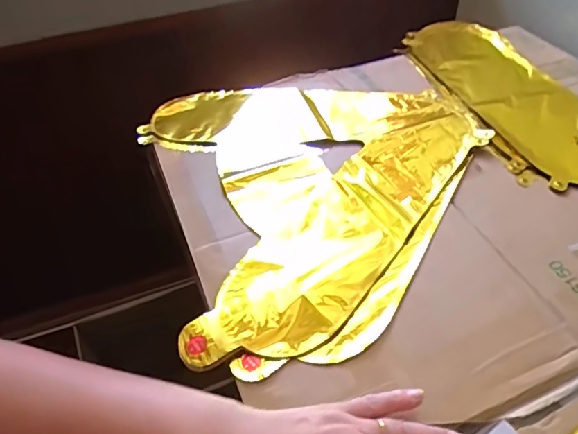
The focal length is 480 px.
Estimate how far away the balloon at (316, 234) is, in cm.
50.2
